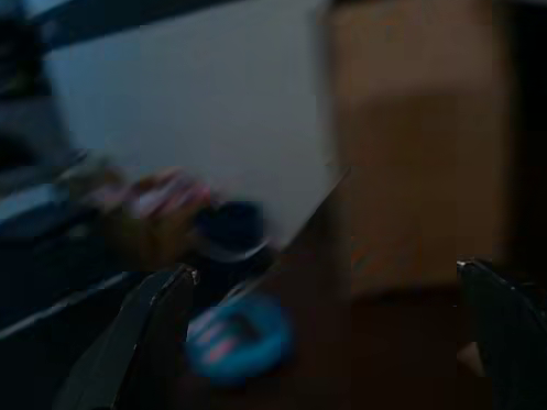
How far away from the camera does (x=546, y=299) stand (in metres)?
0.081

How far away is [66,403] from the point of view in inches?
2.64

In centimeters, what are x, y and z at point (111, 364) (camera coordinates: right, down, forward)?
(-2.6, 2.6, 7.2)

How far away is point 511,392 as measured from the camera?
0.084 m

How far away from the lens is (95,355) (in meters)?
0.075

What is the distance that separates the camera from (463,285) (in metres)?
0.105

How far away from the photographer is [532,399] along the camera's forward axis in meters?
0.078

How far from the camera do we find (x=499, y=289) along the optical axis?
3.56 inches

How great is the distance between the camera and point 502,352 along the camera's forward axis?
90 millimetres

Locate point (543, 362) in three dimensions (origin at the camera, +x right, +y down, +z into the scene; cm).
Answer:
(4.6, 2.7, 7.5)

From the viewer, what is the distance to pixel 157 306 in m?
0.088
